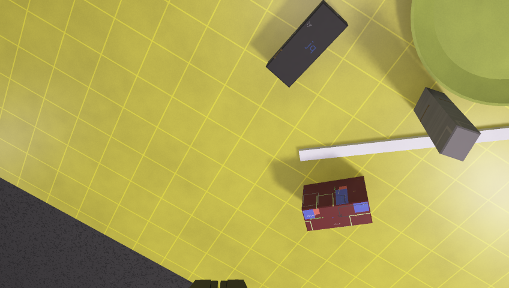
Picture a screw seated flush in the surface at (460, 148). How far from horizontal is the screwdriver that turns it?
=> 90 degrees
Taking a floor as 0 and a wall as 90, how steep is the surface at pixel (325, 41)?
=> 0 degrees
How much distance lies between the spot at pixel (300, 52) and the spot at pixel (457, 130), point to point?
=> 4.6 in
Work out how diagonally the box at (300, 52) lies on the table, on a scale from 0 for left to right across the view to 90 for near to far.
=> 50 degrees
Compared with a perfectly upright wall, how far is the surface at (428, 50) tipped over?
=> 56 degrees
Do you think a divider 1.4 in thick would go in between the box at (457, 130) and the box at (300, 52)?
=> yes
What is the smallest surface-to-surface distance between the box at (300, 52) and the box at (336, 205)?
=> 3.8 in
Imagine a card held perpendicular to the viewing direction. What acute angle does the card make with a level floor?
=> 27 degrees
